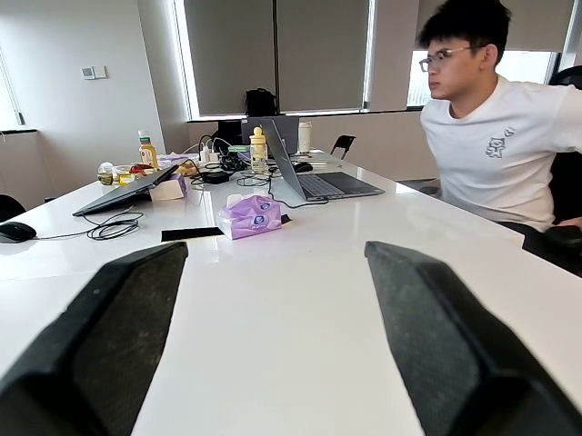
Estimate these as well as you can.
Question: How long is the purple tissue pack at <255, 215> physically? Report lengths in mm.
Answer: 135 millimeters

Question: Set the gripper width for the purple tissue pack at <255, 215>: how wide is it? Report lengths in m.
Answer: 0.078 meters

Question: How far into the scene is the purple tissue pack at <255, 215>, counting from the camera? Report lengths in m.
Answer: 0.570 meters

